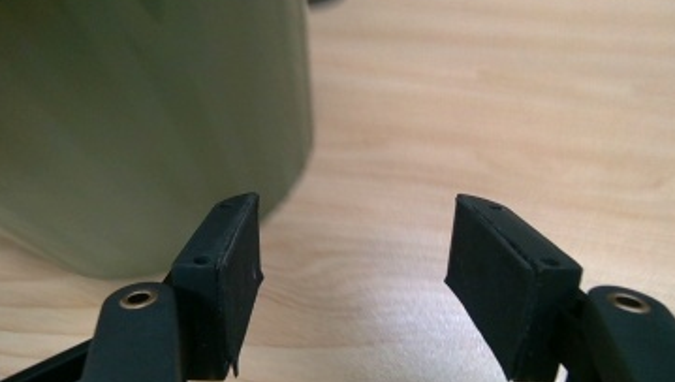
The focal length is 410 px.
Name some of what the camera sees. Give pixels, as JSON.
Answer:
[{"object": "container wall", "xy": [109, 104]}]

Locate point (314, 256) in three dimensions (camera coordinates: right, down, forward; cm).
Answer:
(-1.0, 2.8, 17.4)

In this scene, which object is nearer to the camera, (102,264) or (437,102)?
(102,264)

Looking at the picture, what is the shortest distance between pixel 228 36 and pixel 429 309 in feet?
0.385

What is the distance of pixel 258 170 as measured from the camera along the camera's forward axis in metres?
0.161

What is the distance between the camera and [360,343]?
0.492 ft

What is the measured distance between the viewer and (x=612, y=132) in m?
0.199

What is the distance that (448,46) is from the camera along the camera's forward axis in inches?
9.92

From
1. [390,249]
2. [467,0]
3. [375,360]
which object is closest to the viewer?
[375,360]

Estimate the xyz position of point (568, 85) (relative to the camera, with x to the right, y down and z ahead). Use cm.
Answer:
(12.2, -5.6, 22.1)

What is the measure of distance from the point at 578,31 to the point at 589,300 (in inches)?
9.39

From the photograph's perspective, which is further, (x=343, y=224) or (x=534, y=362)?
(x=343, y=224)

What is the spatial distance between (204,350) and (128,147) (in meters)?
0.070

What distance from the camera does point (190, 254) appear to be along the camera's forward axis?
70mm

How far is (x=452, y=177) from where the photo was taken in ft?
0.628

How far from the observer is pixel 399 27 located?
10.66 inches

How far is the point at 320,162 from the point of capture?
0.672 feet

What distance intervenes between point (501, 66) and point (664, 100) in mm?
79
